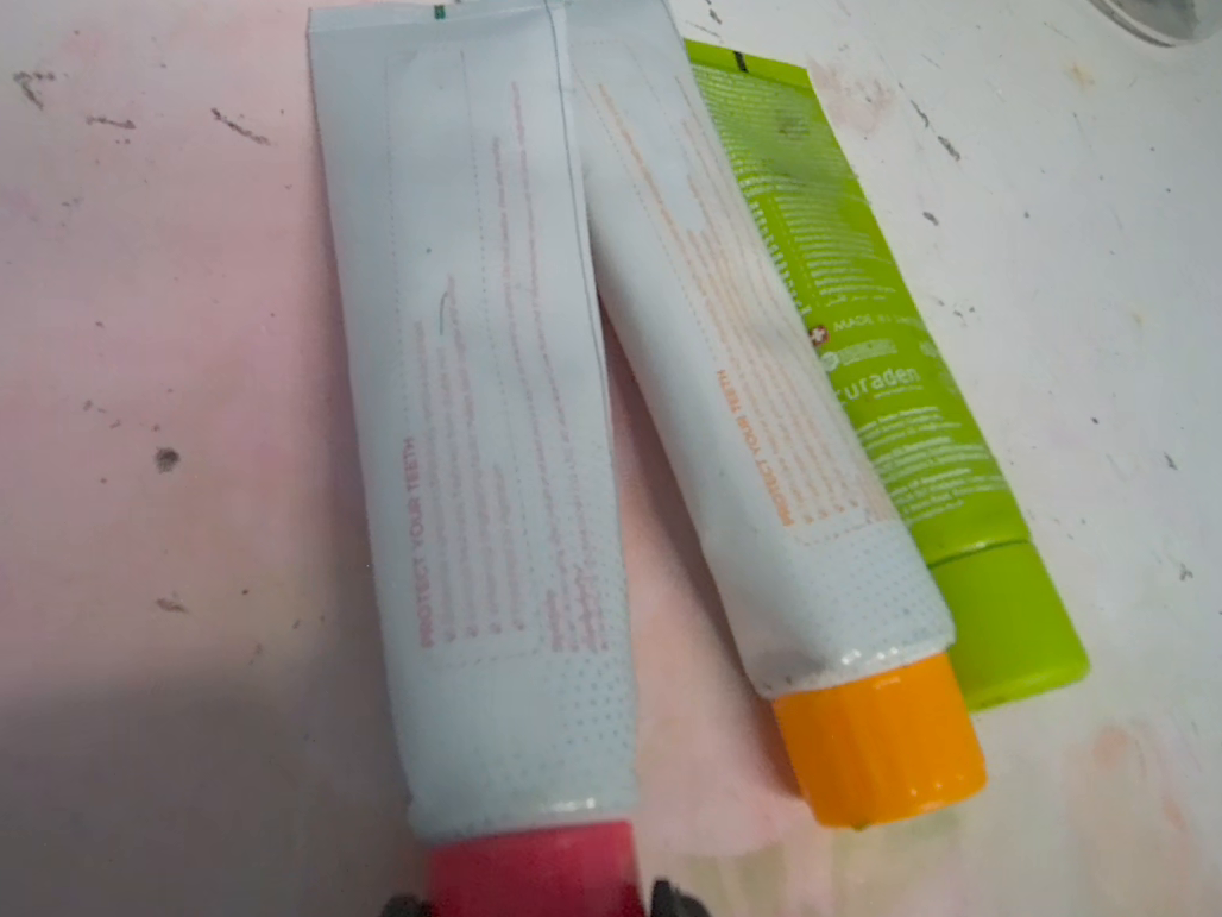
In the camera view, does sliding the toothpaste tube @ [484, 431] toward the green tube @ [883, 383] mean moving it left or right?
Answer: Right
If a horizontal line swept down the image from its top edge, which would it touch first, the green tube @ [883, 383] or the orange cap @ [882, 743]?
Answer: The green tube
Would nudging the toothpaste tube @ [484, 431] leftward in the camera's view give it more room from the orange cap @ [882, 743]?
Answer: Yes
